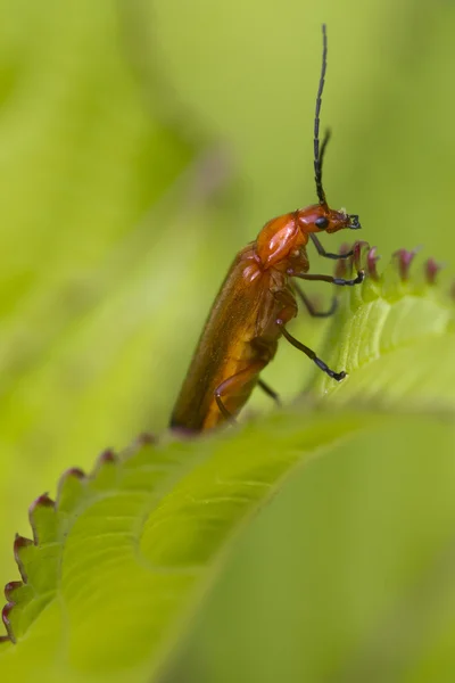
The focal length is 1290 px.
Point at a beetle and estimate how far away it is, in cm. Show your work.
Location: (259, 304)
Opposite edges: (198, 430), (324, 24)
Size in the image = √((324 − 198)² + (430 − 24)²) = 425 px
True size ≈ 1.3 cm
Distance = focal length × true size ÷ size in the image = 1290 × 1.3 ÷ 425 = 3.9 cm
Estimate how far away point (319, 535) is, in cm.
3.8
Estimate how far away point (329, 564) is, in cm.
3.7
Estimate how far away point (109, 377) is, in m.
0.037
